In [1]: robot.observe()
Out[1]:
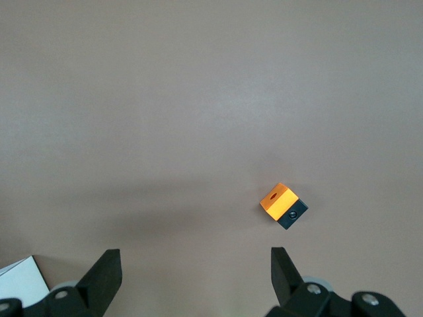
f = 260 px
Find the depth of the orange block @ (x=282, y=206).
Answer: approximately 0.560m
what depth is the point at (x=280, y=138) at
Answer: approximately 0.618m
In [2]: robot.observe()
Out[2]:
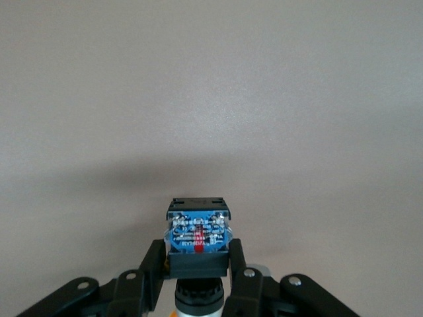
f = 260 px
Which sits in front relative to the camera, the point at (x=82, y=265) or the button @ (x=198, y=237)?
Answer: the button @ (x=198, y=237)
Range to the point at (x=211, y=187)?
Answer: approximately 0.235m
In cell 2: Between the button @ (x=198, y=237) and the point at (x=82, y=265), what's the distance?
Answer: approximately 0.153m
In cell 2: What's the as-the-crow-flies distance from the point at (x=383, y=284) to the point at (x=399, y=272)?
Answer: approximately 0.020m
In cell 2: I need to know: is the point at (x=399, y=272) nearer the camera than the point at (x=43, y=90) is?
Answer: no
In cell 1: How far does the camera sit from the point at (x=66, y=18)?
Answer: approximately 0.587m
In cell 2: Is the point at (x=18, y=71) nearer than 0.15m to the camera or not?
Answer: no
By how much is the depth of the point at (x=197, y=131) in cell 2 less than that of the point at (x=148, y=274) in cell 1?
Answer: 0.421m
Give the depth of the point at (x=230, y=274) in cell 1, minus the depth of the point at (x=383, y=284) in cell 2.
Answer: 0.398m
